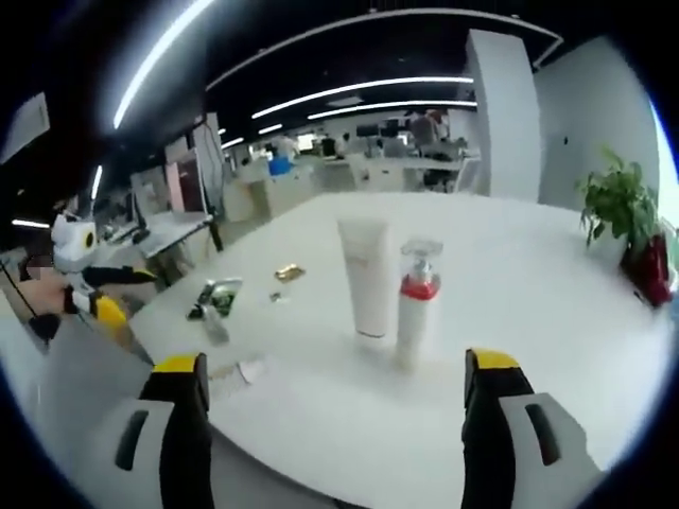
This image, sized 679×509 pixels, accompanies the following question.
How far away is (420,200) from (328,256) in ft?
1.967

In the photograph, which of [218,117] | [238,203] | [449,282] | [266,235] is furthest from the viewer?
[218,117]

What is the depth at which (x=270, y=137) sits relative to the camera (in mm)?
4475

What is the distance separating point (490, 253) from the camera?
47.7cm

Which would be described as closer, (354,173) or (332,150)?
(354,173)

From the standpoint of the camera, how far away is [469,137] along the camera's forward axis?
3.582m

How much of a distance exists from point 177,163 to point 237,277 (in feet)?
1.779

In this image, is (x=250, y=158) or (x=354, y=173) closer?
(x=354, y=173)

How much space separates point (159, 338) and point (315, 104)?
5125mm

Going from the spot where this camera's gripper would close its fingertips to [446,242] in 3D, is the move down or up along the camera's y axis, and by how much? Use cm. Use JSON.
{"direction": "up", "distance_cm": 9.3}

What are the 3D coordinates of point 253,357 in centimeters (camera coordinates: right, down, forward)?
(-13.2, 16.3, 31.6)

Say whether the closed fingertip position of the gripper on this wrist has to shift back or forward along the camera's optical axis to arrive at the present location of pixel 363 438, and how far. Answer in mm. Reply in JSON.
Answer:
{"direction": "forward", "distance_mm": 60}

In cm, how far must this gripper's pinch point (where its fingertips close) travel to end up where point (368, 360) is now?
19.1

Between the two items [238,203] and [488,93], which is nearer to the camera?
[488,93]

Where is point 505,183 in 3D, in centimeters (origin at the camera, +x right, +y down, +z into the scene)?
(205.0, -86.9, 203.8)

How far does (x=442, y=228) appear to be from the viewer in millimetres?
654

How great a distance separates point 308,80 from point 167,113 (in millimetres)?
3991

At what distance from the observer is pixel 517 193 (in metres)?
2.010

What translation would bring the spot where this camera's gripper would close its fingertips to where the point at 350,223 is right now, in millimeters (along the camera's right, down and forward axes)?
(5, -90, 110)

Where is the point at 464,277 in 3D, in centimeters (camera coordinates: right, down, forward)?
(27.1, 4.5, 41.8)

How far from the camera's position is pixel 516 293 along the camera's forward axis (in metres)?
0.337

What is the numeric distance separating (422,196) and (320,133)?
14.426ft

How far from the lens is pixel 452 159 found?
248.8cm

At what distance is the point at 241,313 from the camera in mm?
421

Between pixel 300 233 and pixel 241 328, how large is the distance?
452mm

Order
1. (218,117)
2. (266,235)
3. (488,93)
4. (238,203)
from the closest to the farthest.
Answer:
(266,235) < (488,93) < (238,203) < (218,117)

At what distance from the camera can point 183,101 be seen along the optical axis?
442 mm
